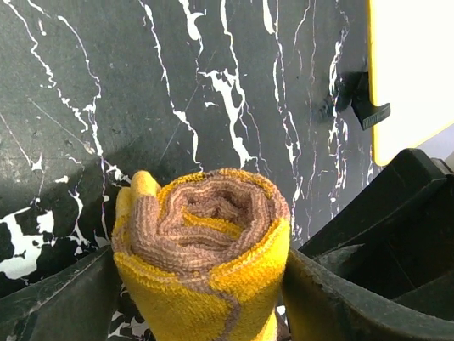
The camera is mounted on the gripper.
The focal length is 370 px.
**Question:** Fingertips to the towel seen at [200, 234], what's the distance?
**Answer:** Roughly 3.4 centimeters

